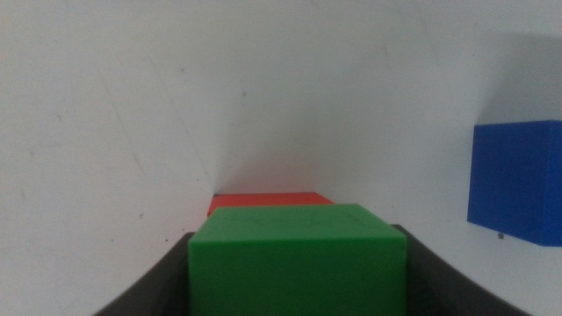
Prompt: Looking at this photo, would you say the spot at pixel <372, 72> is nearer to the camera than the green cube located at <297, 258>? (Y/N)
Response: N

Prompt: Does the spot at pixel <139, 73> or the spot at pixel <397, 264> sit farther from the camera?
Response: the spot at pixel <139, 73>

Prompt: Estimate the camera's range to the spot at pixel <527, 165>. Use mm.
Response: ~160 mm

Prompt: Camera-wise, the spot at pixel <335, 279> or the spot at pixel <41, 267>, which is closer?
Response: the spot at pixel <335, 279>

